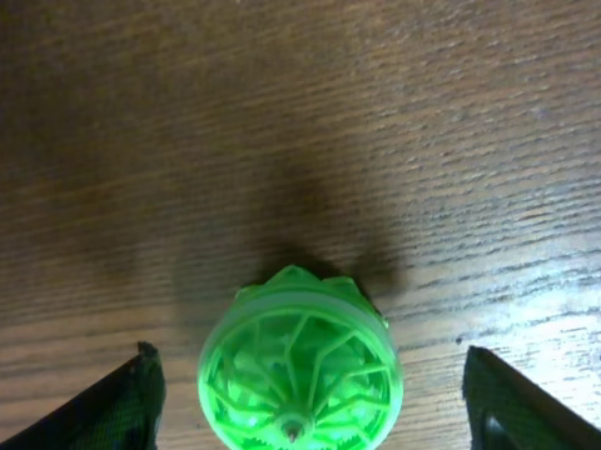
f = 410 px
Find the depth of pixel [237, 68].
10.5 cm
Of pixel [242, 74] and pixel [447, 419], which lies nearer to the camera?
pixel [242, 74]
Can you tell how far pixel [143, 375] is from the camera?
8.5 cm
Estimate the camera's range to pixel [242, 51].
10.4 cm
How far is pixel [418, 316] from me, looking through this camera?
12.0 cm
